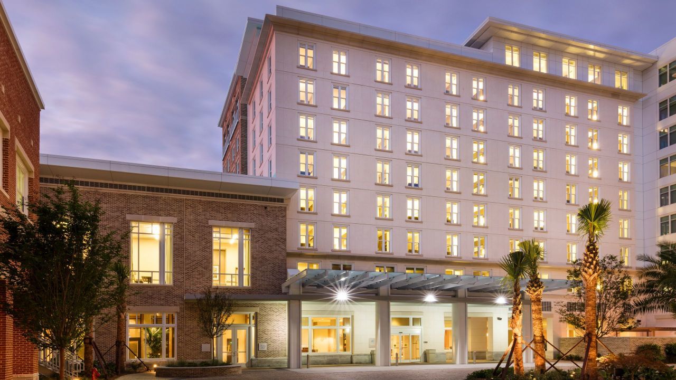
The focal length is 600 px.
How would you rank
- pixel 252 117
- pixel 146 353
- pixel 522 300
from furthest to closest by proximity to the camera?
pixel 252 117
pixel 522 300
pixel 146 353

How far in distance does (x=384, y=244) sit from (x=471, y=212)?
7.97 metres

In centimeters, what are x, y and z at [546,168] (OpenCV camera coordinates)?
(1719, -180, 4978)

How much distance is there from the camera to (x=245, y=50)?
57.1 metres

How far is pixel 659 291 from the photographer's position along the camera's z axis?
3672 centimetres

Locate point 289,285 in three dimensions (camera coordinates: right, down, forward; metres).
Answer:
(-2.90, 5.66, 35.91)

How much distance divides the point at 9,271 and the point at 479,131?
37.6m

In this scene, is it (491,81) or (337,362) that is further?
(491,81)

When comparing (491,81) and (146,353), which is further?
(491,81)

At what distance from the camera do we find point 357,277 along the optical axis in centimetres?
3372

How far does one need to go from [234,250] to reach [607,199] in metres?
32.4

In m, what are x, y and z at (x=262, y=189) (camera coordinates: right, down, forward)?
(-4.69, -0.05, 37.72)

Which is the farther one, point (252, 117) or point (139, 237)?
point (252, 117)

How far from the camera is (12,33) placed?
19.8 m

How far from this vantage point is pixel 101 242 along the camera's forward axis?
18688 mm

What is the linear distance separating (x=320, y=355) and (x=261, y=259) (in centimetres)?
752

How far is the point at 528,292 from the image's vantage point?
25.0 metres

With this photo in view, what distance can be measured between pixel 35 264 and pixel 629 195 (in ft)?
163

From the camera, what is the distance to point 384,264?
141 feet

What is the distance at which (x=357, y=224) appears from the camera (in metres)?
42.6

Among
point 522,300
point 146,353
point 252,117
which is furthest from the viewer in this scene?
point 252,117

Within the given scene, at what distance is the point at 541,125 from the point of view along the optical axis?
50.4 m

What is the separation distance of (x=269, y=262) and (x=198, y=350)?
265 inches
